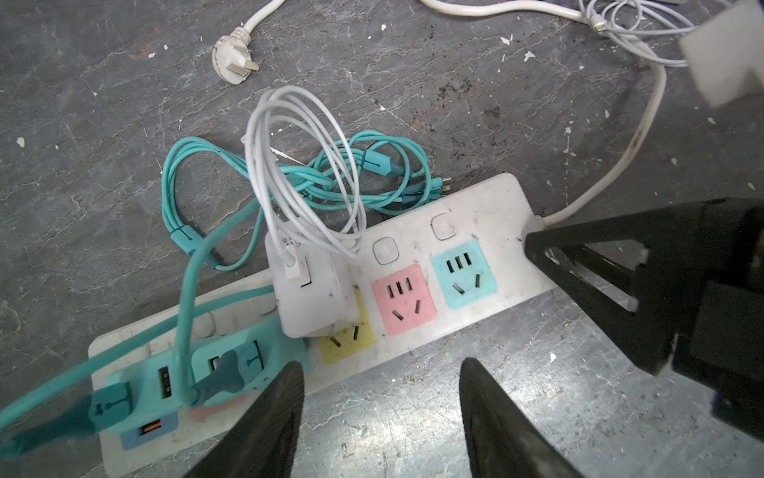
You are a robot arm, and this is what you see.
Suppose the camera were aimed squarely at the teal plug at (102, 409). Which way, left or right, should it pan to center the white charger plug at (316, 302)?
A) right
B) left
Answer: A) right
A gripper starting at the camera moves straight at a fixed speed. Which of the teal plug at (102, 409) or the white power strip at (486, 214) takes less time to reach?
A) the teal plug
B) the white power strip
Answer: A) the teal plug
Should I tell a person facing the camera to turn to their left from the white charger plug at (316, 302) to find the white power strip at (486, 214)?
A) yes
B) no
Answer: A) yes
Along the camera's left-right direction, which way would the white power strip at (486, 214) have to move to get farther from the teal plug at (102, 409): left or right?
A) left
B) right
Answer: B) right
